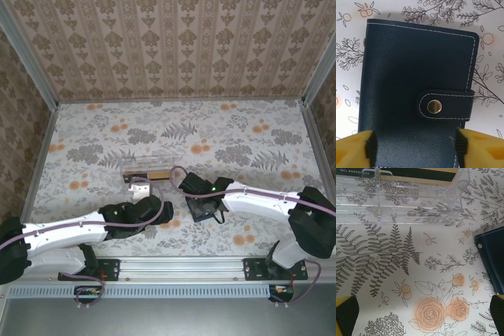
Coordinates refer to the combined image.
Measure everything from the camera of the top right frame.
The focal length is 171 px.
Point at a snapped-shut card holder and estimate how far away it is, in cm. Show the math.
Location: (413, 77)
Edges: (360, 93), (472, 103)
Size in the image = √((472 − 360)² + (103 − 93)²) = 112 px
True size ≈ 7.7 cm
Distance from the camera = focal length × true size / size in the image = 171 × 7.7 / 112 = 11.8 cm
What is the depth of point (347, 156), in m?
0.07
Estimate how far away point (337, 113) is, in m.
0.13
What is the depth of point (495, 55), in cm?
13.5
